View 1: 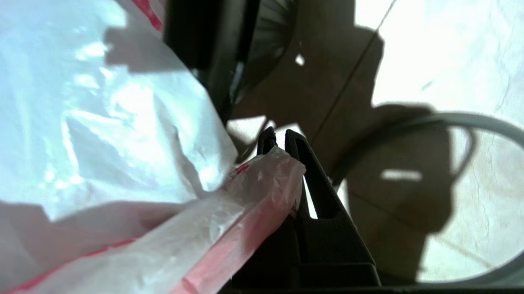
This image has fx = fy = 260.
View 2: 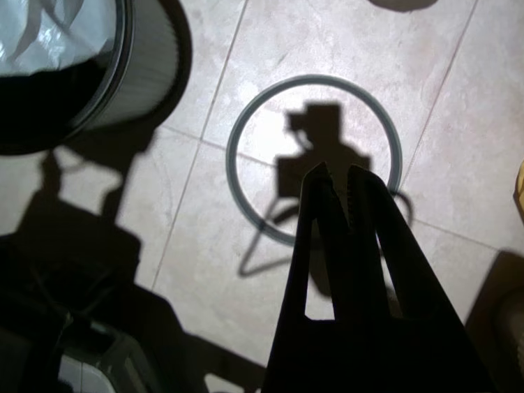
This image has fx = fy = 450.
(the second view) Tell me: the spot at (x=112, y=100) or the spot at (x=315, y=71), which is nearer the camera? the spot at (x=112, y=100)
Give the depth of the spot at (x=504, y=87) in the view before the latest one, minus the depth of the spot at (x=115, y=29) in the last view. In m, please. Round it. -0.21 meters
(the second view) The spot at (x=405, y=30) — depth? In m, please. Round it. 0.68 meters
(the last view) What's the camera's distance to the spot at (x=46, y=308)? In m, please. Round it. 0.51 meters
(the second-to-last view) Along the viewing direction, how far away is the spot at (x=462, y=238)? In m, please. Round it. 0.32 meters
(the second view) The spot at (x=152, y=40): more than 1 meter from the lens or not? no
